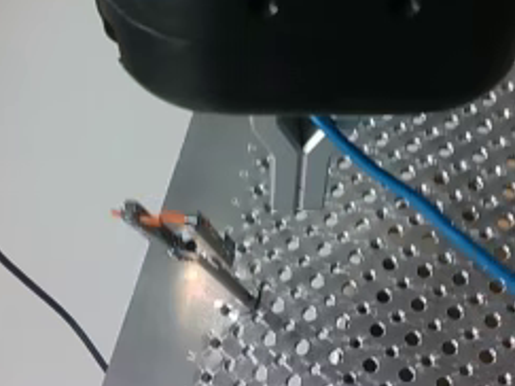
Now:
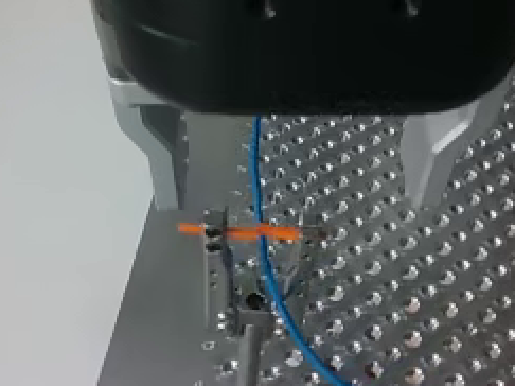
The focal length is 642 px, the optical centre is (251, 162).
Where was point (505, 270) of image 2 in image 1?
[502, 171]
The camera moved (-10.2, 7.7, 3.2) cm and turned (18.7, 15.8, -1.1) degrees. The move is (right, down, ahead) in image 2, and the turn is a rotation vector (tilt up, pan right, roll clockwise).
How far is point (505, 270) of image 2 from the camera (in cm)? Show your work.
Match in image 1: (502, 171)
Lens distortion: small
With the camera's turn undone = (502, 171) rotated by (-18.7, -15.8, 1.1) degrees = (319, 386)
Disparity in x = 319 - 505 = -186 px
Pixels from centre = 319 - 251 = 68 px
Depth = (focal length * move right - pixels from centre * move ahead) / disparity = (642 * (-10.2) - 68 * 3.2) / (-186) = (-6548.4 - 217.6) / (-186) = -6766 / (-186) = 36.4 cm
